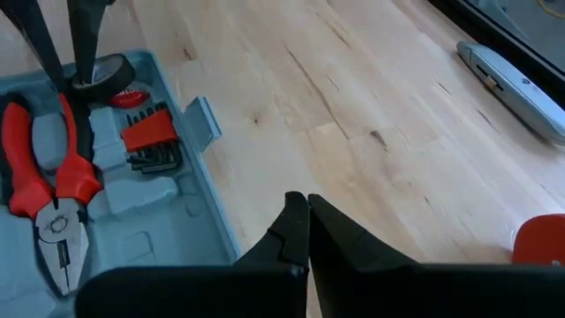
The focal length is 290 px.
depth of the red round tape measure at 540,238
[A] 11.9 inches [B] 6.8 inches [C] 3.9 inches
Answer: [B]
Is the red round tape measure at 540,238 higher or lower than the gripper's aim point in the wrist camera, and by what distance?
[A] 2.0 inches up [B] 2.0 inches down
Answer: [B]
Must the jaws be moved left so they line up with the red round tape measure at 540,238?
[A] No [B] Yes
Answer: [A]
